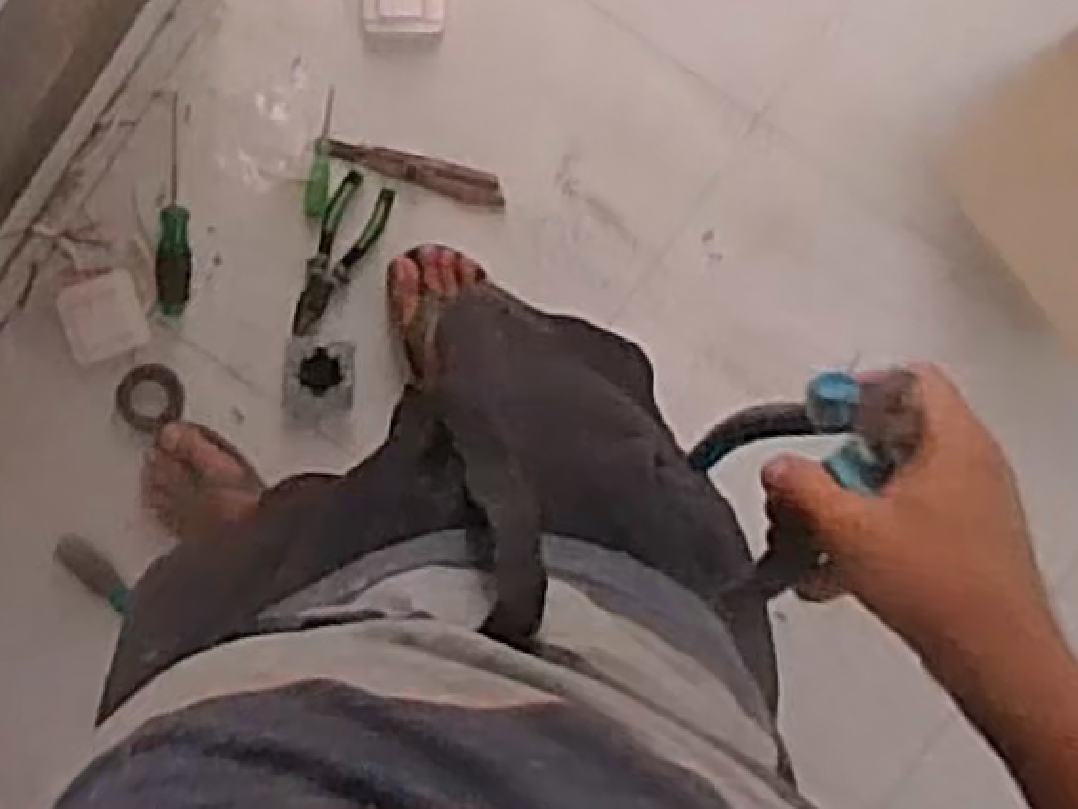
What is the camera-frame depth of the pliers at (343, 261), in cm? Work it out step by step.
Edges: (378, 188), (298, 338)
True span across the line of sight ≈ 16.4 cm
Span in pixels = sqrt((378 - 298)^2 + (338 - 188)^2) = 170 px
Focal length ≈ 1340 px
Distance = focal length * true span / span in pixels = 1340 * 16.4 / 170 = 129.3 cm
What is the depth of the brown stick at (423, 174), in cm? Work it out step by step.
Edges: (320, 144), (505, 197)
True span across the line of sight ≈ 18.4 cm
Span in pixels = sqrt((505 - 320)^2 + (197 - 144)^2) = 192 px
Distance = focal length * true span / span in pixels = 1340 * 18.4 / 192 = 128.4 cm
